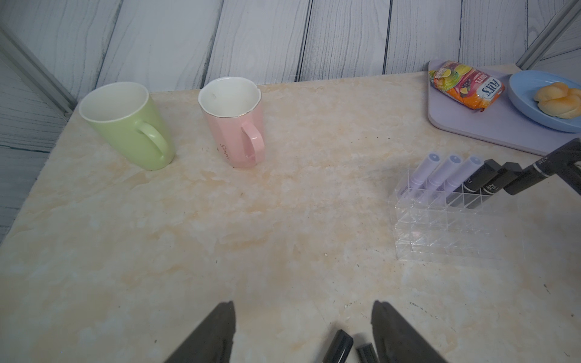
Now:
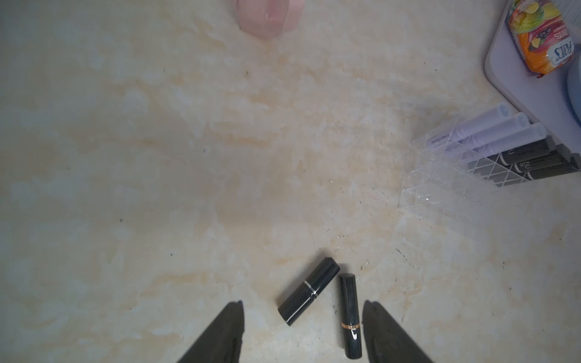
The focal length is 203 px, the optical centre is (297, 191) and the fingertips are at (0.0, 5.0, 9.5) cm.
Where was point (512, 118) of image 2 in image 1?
[446, 159]
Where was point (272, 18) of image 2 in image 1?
[251, 156]
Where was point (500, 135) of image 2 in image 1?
[448, 173]
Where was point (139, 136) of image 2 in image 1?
[169, 265]
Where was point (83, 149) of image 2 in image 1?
[130, 287]
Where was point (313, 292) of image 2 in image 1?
out of view
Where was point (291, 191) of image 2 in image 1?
[292, 273]
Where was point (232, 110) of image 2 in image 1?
[234, 223]
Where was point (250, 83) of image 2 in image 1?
[245, 200]
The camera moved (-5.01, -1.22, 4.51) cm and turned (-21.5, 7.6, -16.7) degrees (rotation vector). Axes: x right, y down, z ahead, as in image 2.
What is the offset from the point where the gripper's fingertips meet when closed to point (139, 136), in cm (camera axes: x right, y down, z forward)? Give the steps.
In image 1: (169, 265)
Lens distortion: small
Without the rotation = (169, 265) rotated by (21.5, -7.6, 16.7) degrees = (126, 144)
Shift in x = 126 - 139 = -13 px
Pixels from centre = 126 - 297 = -171 px
Depth = (focal length * move right - pixels from centre * move ahead) / shift = (203 * (-5.01) - (-171) * 4.51) / (-13) = (-1017.03 - (-771.21)) / (-13) = -245.82 / (-13) = 18.9 cm
Right of the camera ≈ -14.7 cm
Down from the camera ≈ -4.9 cm
Offset = (right, down, depth) - fingertips = (-14.7, -4.9, 18.9) - (0.0, 5.0, 9.5) = (-14.7, -9.9, 9.4) cm
Between the fingers? no
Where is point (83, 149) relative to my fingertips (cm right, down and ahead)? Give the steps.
In image 1: (130, 287)
Lens distortion: small
Without the rotation = (130, 287) rotated by (21.5, -7.6, 16.7) degrees = (80, 154)
Shift in y = 154 - 149 = 5 px, too small to triangulate
Depth ≈ 18.7 cm
Right of the camera ≈ -19.7 cm
Down from the camera ≈ -3.7 cm
Offset = (right, down, depth) - fingertips = (-19.7, -3.7, 18.7) - (0.0, 5.0, 9.5) = (-19.7, -8.7, 9.2) cm
Between the fingers? no
